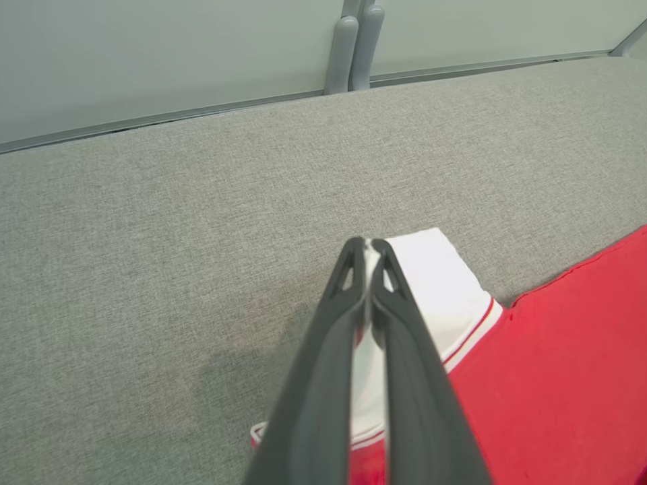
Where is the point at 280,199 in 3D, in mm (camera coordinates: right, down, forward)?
(-30, -30, 232)

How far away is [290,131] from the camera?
10.34 inches

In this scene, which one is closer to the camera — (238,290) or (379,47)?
(238,290)

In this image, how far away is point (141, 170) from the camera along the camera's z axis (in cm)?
23.1

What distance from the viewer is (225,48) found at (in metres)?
0.452

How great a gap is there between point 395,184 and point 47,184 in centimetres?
23.6

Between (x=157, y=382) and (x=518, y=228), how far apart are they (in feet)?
0.882

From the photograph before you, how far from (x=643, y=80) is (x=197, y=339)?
0.590 meters

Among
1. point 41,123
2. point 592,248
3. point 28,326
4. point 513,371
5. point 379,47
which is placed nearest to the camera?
point 28,326

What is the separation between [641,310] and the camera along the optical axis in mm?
241

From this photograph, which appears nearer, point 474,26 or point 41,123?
point 41,123

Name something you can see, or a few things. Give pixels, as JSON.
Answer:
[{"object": "sleeve", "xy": [441, 282]}]

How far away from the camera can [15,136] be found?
17.89 inches

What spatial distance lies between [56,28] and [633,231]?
62.9 cm

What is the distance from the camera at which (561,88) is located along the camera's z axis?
0.341m

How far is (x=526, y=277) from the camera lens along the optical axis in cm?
23.5

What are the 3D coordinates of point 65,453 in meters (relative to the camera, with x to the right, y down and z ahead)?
(-0.127, 0.104, 0.167)

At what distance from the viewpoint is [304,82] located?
54.9cm
